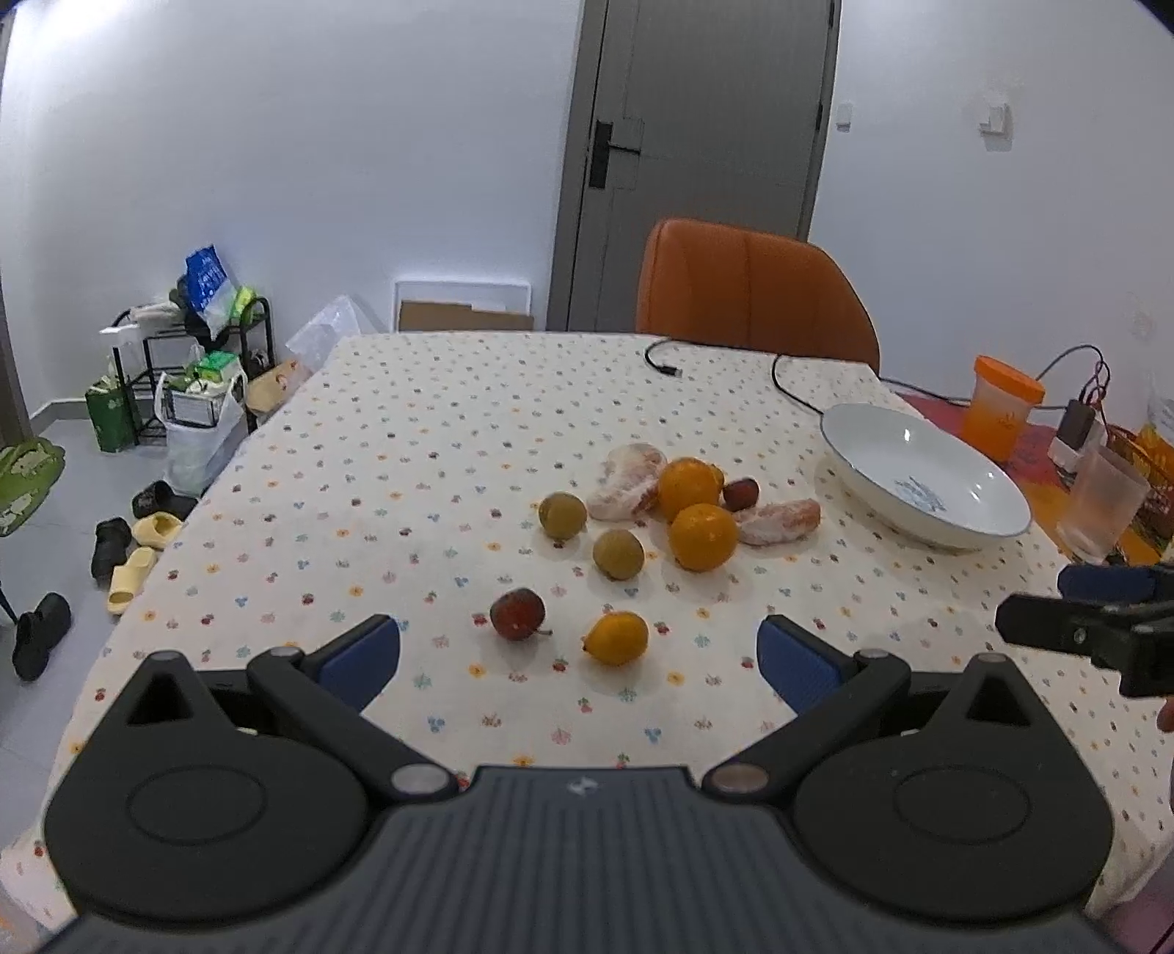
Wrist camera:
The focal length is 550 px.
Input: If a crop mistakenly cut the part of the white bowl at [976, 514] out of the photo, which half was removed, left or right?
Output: right
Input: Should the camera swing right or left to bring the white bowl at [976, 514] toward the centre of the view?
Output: right
